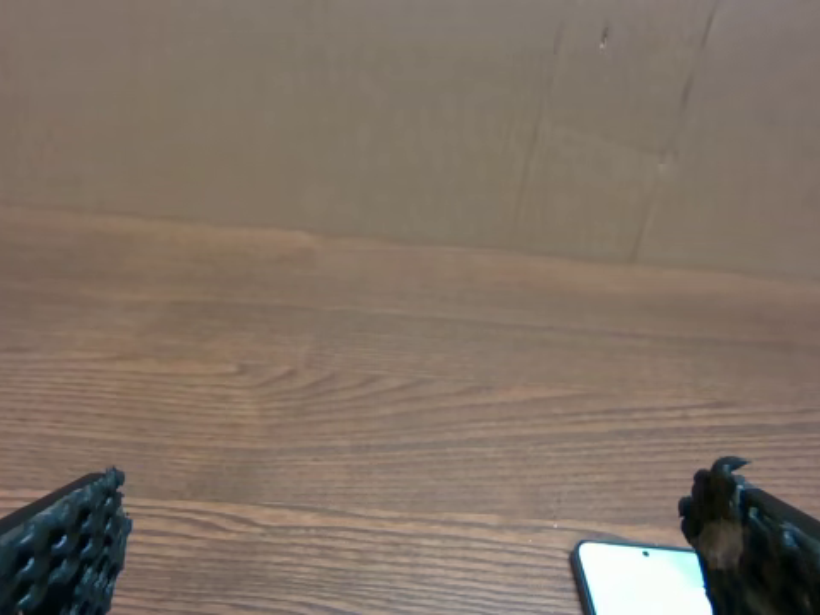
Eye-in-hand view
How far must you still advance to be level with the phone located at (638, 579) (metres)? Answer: That'd be 0.116 metres.
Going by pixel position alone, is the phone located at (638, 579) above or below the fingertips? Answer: The phone located at (638, 579) appears below the fingertips in the picture.
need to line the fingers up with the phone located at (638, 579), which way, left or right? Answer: It's right for the phone located at (638, 579).
